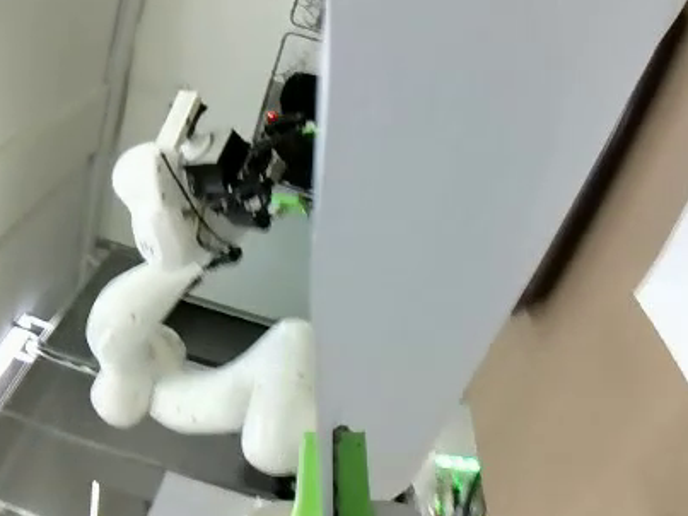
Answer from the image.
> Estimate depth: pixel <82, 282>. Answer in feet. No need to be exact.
Around 17 ft
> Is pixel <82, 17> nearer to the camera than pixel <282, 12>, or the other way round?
Pixel <82, 17>
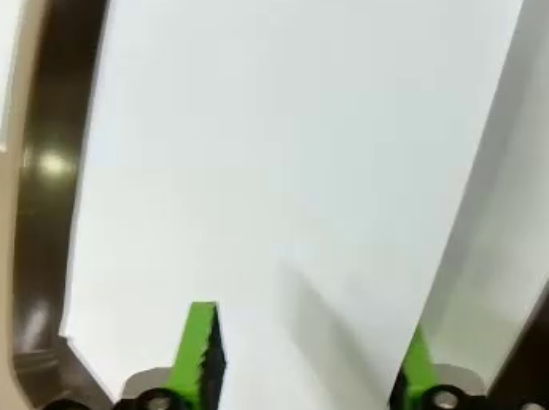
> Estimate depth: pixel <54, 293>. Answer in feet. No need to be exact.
Around 1 ft
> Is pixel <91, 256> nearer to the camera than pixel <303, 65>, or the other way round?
Pixel <303, 65>
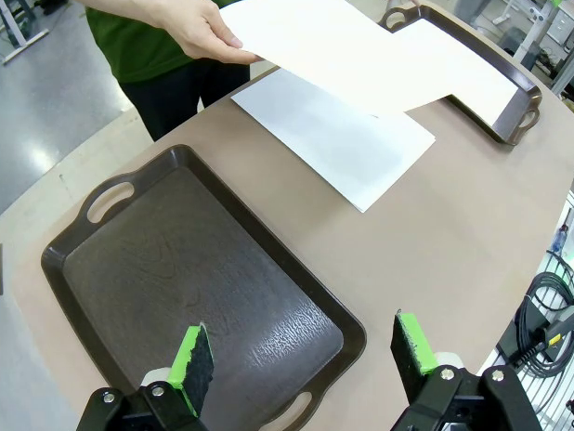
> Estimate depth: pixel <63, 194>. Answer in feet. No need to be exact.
Around 4 ft
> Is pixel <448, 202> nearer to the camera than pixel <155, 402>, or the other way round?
Pixel <155, 402>
